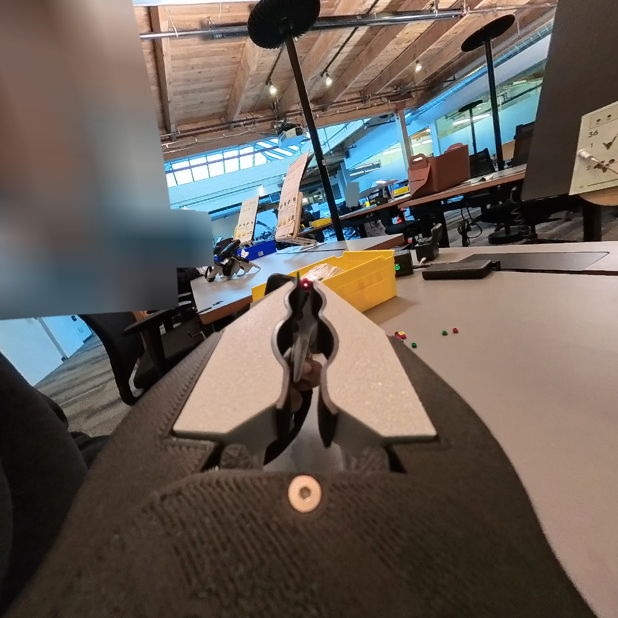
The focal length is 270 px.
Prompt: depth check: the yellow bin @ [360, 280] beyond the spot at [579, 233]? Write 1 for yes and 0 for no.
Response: 0

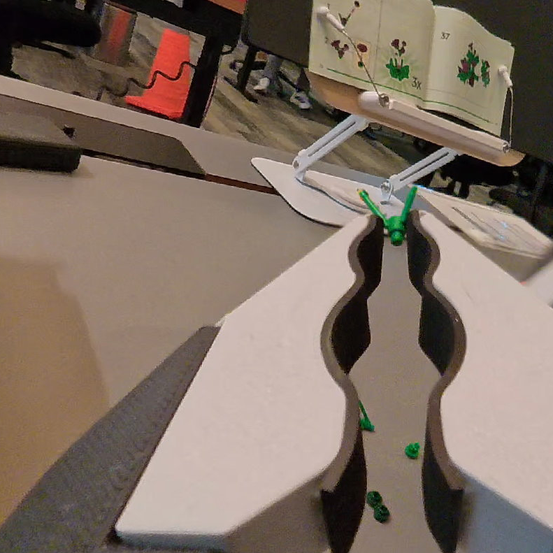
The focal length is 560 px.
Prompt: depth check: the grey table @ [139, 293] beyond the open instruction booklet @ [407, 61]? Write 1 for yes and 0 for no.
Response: 0

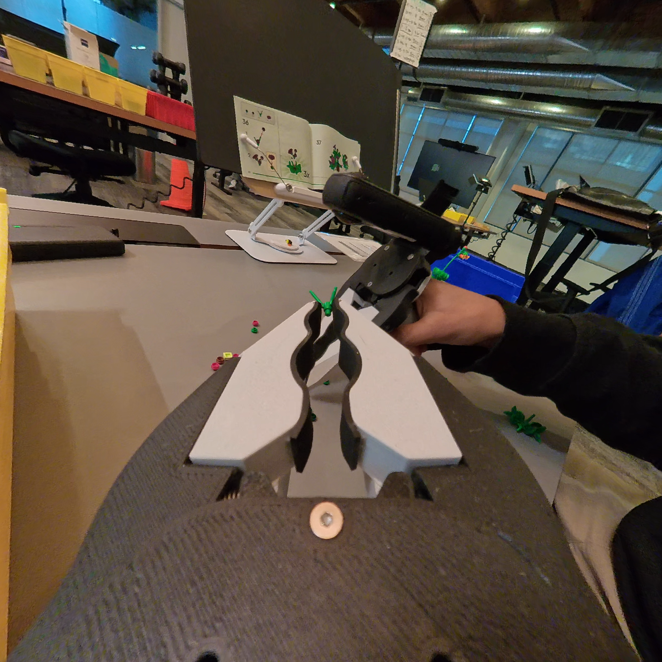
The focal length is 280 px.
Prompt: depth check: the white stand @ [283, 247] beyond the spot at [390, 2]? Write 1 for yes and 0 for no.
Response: 0

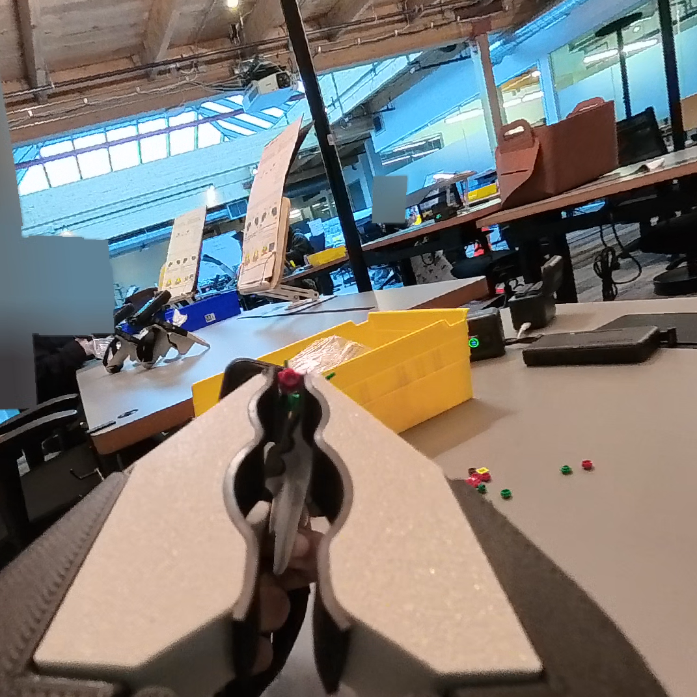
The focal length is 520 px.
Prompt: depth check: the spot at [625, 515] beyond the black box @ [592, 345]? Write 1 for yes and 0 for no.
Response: 0

